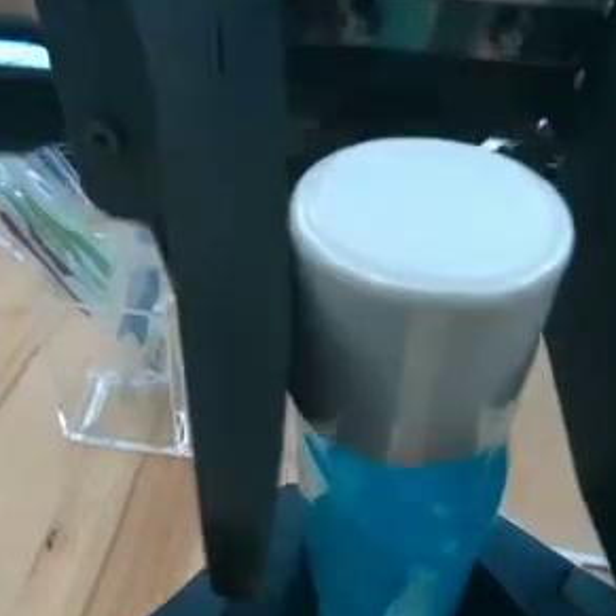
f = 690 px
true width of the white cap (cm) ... 2.0
